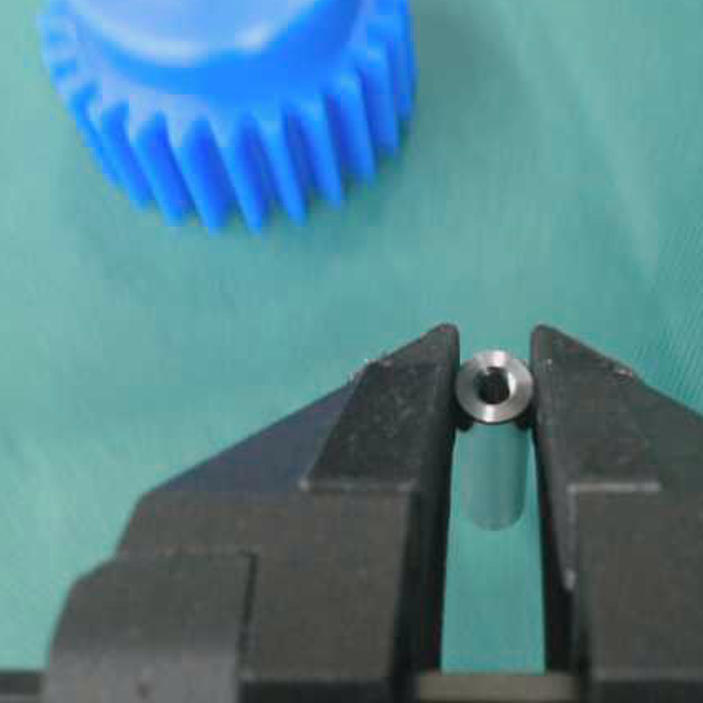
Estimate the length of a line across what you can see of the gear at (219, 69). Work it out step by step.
Actual size: about 7.8 cm
Edges: (48, 69), (414, 69)
Size in pixels = 414 - 48 = 366 px
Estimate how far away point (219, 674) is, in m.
0.078
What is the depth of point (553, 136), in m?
0.253
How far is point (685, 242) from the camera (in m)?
0.238
